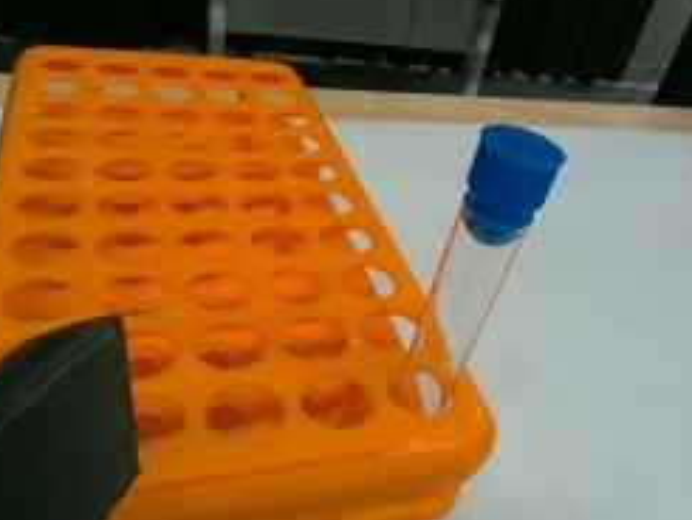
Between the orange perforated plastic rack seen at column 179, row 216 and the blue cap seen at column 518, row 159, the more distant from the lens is the orange perforated plastic rack.
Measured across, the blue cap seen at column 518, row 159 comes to 1.4cm.
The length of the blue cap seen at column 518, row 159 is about 2.3cm.
